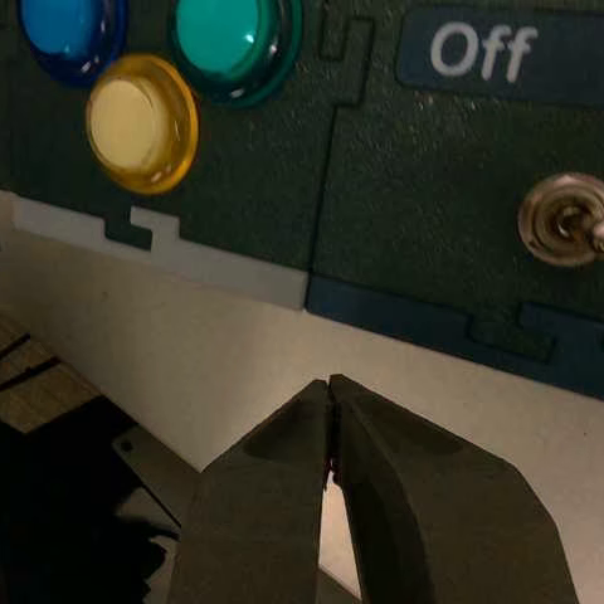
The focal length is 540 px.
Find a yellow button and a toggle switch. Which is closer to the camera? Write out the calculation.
Yellow button: at (140, 121), depth ≈ 12.3 cm
Toggle switch: at (570, 227), depth ≈ 9.1 cm
Compare the depths: 9.1 < 12.3
Closer: toggle switch
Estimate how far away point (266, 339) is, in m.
0.238
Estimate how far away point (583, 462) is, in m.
0.191
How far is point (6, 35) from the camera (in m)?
0.145
